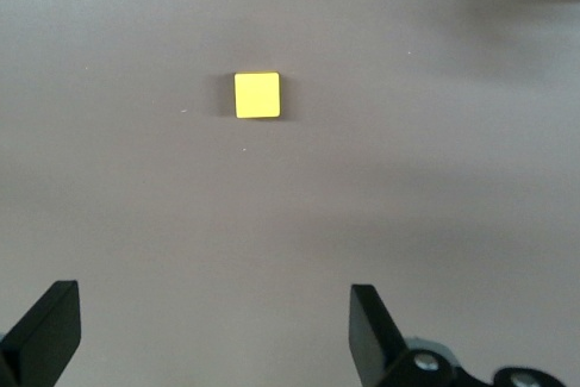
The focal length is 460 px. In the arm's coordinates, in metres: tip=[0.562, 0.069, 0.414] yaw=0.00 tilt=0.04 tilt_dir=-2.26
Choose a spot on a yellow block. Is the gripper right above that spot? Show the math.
Yellow block: at (259, 91)
Going straight down, the gripper lands at: (246, 126)
Error right in the image: about 0.016 m
Error up in the image: about 0.048 m
Image right, in the arm's axes = (cos(yaw), sin(yaw)) = (cos(0.00), sin(0.00)) = (1.000, 0.000)
Image up, in the arm's axes = (-sin(yaw), cos(yaw)) = (0.000, 1.000)
Move = error right * image right + error up * image up = 0.016 * (1.000, 0.000) + 0.048 * (0.000, 1.000) = (0.016, 0.048) m
New position = tip + move = (0.562, 0.069) + (0.016, 0.048) = (0.578, 0.117) m
Length of the move = sqrt(0.016^2 + 0.048^2) = 0.051 m
Lined up (within 0.02 m)? 0.051 >= 0.02, so no
